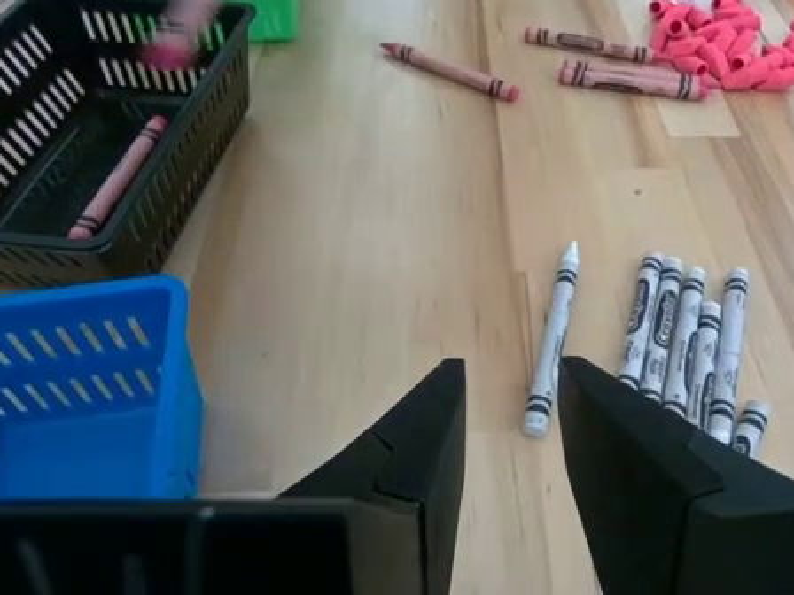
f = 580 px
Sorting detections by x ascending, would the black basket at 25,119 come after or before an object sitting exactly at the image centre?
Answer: before
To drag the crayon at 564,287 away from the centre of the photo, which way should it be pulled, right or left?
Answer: right
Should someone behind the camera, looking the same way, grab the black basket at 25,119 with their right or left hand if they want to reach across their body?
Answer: right
